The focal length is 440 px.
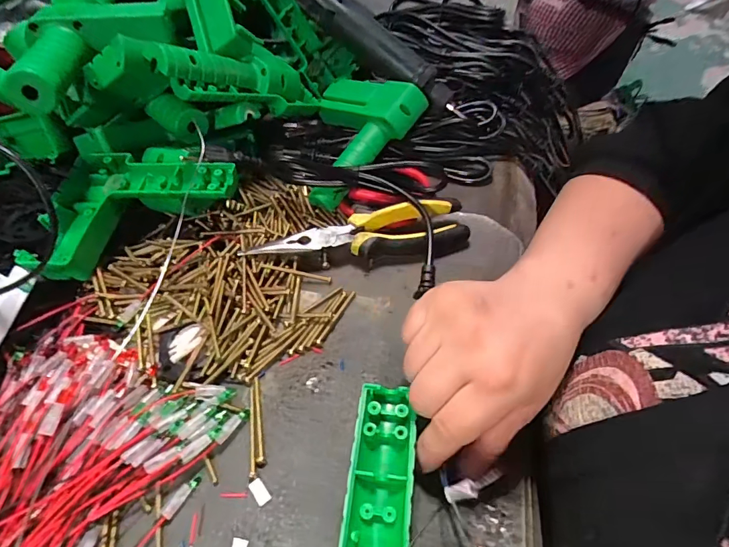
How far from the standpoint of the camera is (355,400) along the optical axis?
0.281 m

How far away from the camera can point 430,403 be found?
23.3cm

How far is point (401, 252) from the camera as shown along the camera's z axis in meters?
0.372

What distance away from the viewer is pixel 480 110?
49.6cm

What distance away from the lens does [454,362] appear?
0.221 meters

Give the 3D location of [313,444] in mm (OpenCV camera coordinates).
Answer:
(-31, 105, 268)

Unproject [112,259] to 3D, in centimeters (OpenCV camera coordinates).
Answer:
(-21.4, -1.2, 37.1)

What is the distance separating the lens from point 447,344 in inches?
8.99

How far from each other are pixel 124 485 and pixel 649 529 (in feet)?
0.874

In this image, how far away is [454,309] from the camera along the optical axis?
23.8cm

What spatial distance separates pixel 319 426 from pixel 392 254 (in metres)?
0.158

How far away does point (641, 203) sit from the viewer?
30.9 cm

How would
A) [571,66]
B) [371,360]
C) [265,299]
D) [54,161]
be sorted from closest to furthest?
[371,360] → [265,299] → [54,161] → [571,66]

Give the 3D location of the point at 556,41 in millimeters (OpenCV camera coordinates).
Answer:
(504, -608, 1145)

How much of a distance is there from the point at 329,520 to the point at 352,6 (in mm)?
473

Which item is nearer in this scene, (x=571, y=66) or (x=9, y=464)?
(x=9, y=464)

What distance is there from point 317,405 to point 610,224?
0.766 feet

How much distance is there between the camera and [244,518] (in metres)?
0.243

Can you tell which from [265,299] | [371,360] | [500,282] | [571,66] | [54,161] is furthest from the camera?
[571,66]

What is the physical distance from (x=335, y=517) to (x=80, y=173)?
1.158 feet

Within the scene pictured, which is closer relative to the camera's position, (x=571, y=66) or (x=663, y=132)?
(x=663, y=132)

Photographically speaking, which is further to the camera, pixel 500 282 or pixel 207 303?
pixel 207 303

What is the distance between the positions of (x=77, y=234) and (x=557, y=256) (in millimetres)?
371
